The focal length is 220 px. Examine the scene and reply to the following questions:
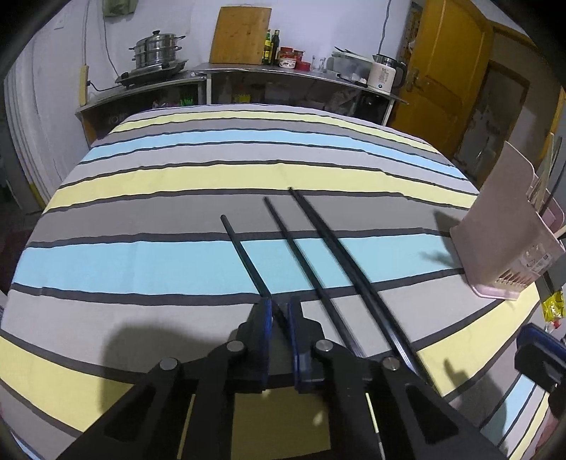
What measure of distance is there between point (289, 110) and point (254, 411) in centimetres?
44.9

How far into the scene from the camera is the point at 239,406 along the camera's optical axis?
91 millimetres

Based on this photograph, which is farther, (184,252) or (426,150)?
(426,150)

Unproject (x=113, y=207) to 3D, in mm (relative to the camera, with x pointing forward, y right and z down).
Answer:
(160, -158, -37)

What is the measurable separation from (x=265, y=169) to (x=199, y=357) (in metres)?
0.184

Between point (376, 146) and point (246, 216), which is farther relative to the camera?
point (376, 146)

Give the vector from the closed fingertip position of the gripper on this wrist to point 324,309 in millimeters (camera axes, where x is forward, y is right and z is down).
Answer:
(1, 28, 5)

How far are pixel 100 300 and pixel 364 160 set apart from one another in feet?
1.075

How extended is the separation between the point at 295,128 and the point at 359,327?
0.982 ft

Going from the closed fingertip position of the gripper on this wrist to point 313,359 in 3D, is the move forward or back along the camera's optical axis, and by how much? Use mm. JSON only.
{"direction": "back", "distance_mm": 57}

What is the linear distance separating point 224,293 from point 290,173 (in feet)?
0.475

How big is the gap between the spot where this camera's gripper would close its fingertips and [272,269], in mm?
25

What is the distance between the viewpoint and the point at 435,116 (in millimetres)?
1076

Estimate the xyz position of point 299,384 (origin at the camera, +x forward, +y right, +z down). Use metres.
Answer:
(0.065, 0.007, 0.048)

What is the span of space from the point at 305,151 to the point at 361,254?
15.9 centimetres

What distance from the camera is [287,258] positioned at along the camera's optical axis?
0.501 ft

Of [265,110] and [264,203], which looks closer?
[264,203]

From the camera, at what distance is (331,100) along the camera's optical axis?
1.178m

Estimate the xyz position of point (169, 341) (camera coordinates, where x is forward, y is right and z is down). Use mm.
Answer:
(106, -64, 55)

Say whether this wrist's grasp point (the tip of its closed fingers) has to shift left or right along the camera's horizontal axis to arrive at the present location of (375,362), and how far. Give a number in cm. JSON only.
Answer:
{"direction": "right", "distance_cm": 3.6}

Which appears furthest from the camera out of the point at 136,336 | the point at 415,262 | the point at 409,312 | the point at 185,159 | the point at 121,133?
the point at 121,133

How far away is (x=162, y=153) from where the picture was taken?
0.222m

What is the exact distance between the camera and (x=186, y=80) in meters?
0.690

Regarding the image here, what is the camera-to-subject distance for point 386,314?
133 mm

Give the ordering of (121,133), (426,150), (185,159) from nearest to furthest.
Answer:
(185,159)
(121,133)
(426,150)

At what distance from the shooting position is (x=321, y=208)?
0.621ft

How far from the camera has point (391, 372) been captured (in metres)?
0.058
